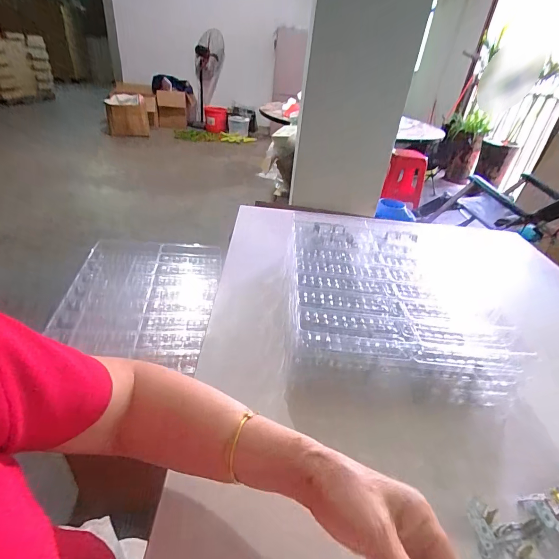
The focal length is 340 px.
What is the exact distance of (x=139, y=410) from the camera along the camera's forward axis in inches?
13.77

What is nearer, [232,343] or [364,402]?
[364,402]

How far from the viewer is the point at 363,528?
257mm

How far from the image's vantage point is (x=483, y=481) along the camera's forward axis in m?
0.435

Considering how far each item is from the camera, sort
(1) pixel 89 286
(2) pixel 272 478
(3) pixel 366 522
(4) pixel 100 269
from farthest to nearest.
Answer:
(4) pixel 100 269
(1) pixel 89 286
(2) pixel 272 478
(3) pixel 366 522

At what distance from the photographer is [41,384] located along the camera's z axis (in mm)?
258

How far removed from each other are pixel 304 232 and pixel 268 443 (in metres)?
0.535

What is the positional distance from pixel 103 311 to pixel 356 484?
0.687m

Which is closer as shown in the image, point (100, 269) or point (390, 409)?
point (390, 409)

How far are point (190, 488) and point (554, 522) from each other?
0.407m

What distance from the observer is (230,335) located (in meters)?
0.619

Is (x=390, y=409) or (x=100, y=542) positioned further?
(x=390, y=409)

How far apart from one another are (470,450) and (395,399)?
11.3cm

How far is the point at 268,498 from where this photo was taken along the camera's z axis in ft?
1.251

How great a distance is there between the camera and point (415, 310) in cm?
57.9

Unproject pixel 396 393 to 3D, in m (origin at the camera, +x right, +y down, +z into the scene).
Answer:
(0.176, 0.171, 0.518)

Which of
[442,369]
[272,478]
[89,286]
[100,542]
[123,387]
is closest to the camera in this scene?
[272,478]

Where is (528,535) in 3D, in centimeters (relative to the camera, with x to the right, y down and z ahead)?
(27.7, 28.5, 38.4)

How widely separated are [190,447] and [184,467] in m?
0.028

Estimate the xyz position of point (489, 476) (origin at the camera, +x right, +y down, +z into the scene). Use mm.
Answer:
(266, 250, 437)

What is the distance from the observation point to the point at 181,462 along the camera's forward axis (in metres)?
0.348

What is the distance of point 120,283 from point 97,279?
0.053 m

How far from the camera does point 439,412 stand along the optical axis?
0.509 meters
